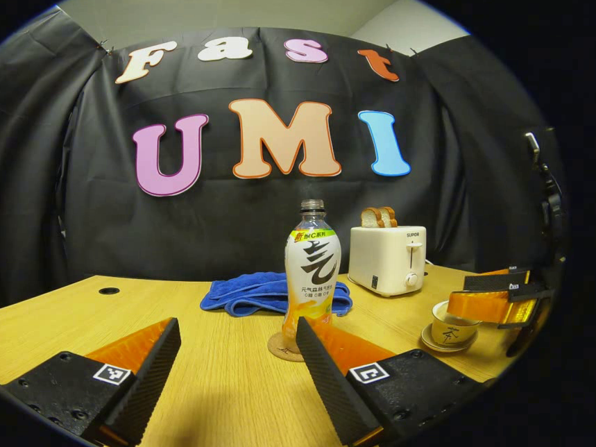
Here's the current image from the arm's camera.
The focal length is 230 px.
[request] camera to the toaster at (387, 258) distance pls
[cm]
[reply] 49.6
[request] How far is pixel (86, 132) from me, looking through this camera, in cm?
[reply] 57.2
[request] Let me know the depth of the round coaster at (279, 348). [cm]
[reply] 25.6
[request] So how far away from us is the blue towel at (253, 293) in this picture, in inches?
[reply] 16.3
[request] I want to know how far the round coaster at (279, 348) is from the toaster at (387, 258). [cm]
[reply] 34.7
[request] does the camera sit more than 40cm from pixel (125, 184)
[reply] yes
